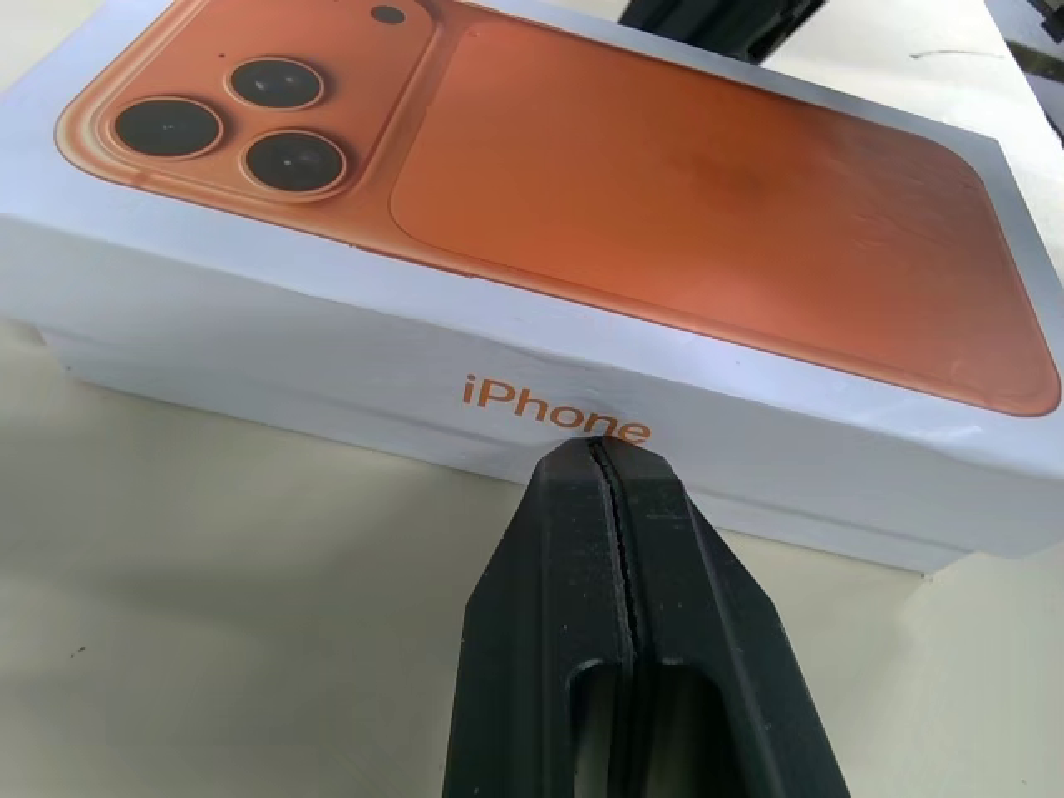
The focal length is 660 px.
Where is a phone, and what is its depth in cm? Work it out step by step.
Pixel: (441, 133)
Endpoints: (123, 52), (1022, 281)
Size in the image = √((1022 − 123)² + (281 − 52)²) = 928 px
Real size ≈ 15.5 cm
Depth = focal length × real size / size in the image = 660 × 15.5 / 928 = 11.0 cm
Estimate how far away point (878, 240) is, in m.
0.111
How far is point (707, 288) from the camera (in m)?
0.095
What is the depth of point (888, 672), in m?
0.119
